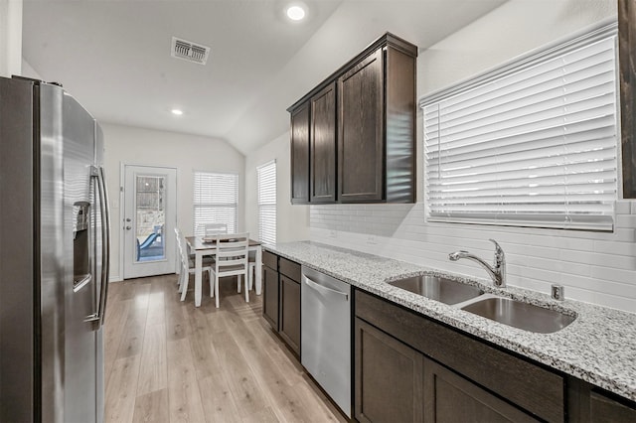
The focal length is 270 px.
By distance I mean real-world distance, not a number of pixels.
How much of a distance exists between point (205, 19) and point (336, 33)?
1.05 metres

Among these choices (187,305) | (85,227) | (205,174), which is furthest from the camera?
(205,174)

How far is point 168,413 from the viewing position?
1.80 meters

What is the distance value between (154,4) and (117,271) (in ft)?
14.9

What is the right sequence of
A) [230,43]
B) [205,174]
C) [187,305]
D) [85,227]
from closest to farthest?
[85,227] < [230,43] < [187,305] < [205,174]

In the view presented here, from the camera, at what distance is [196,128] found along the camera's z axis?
5.14 meters

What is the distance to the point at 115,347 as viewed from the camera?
8.60ft

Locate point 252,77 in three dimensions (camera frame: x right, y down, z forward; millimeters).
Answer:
(-755, -1550, 3158)

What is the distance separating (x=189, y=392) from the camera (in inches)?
79.0

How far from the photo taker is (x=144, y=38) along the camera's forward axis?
2410 mm

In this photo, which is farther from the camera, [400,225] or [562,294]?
[400,225]

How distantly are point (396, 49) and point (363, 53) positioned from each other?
0.25m

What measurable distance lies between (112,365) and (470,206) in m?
3.09

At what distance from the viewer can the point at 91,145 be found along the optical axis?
1248 millimetres

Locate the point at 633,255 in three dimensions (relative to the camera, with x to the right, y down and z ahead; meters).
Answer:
(1.30, 0.18, 1.12)

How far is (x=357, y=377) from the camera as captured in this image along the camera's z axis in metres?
1.60

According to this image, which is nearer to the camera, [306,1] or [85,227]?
[85,227]

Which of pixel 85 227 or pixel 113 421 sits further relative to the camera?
pixel 113 421

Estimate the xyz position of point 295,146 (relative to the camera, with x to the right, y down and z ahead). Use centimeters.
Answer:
(-25, -73, 306)

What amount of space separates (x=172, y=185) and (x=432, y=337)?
215 inches

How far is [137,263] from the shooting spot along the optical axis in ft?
16.6

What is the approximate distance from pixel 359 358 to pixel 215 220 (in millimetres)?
5017

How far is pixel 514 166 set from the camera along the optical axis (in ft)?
4.99
